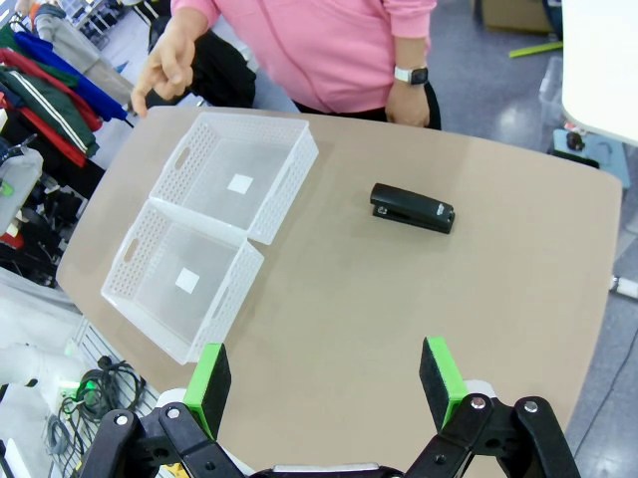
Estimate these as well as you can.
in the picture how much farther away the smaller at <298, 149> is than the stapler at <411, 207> around 9.5cm
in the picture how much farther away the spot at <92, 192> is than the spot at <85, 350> around 94.1cm
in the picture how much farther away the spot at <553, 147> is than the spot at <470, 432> around 84.3cm
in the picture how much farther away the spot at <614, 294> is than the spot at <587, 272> around 68.3cm
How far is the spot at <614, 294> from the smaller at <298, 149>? around 132.5cm
